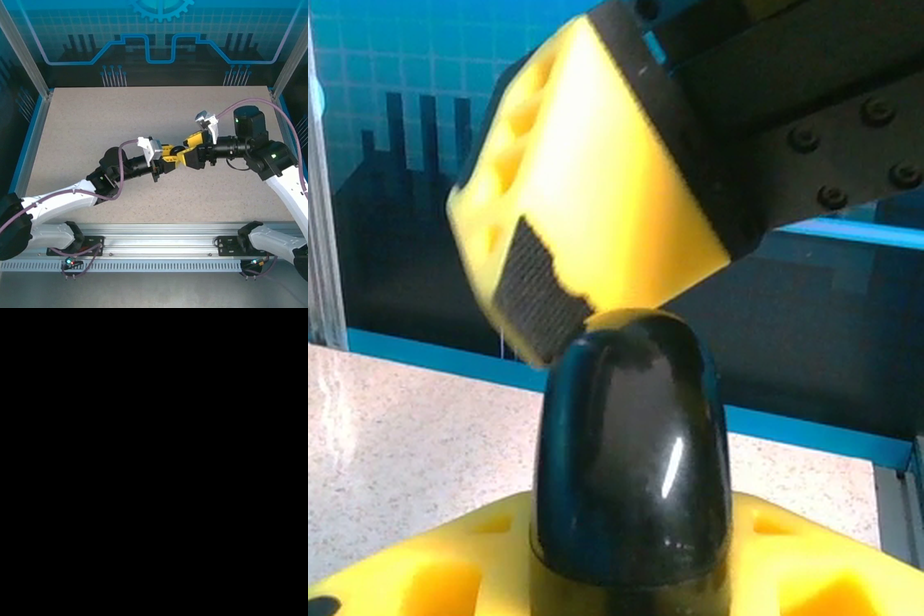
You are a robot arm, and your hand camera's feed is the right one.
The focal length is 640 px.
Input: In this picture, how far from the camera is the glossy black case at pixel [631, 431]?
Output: approximately 59 mm
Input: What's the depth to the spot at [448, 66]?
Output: approximately 675 mm
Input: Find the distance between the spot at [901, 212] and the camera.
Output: approximately 585 mm
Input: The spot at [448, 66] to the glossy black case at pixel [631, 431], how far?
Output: approximately 696 mm
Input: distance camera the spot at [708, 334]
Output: approximately 693 mm
